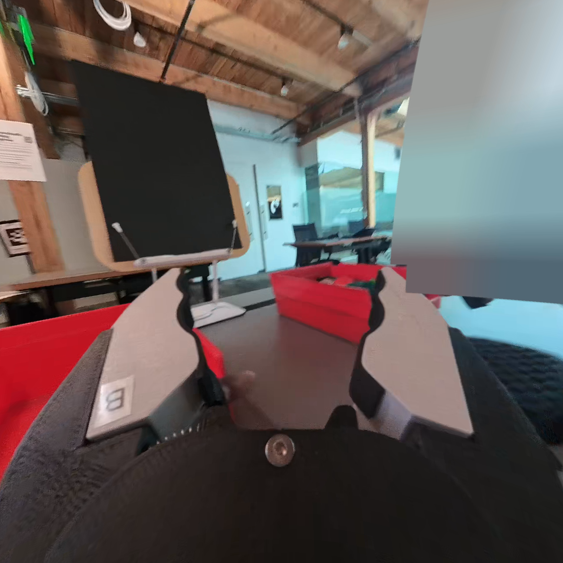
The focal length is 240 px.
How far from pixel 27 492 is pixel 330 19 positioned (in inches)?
177.63

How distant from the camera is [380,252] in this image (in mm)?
3774

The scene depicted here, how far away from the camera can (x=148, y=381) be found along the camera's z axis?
6.7 cm

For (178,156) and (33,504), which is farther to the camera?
(178,156)

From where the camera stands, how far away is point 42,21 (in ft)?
9.106

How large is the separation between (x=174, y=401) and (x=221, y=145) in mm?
5632

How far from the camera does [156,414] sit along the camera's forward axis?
60mm

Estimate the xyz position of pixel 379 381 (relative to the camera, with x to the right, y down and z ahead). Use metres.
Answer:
(0.027, 0.027, 0.066)

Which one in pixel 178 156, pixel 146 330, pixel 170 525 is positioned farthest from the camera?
pixel 178 156

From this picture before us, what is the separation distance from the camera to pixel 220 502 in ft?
0.140

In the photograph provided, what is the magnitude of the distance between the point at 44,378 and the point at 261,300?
0.487 meters

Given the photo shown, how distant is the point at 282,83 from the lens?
426.1 cm

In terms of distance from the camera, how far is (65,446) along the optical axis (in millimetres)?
54

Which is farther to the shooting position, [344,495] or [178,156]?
[178,156]

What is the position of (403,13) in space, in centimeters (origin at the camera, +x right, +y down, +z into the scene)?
(140.1, -309.4, 280.9)

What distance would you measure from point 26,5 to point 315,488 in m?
4.713

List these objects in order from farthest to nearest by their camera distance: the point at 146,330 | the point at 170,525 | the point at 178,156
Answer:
the point at 178,156 > the point at 146,330 > the point at 170,525

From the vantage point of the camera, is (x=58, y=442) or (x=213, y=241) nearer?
(x=58, y=442)

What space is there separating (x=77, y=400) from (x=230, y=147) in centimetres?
569.7

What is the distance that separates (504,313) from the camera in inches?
18.98

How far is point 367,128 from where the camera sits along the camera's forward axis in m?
4.510

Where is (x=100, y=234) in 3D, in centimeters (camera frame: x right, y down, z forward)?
(-36.0, -9.4, 48.5)

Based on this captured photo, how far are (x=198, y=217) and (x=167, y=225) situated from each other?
0.243 feet
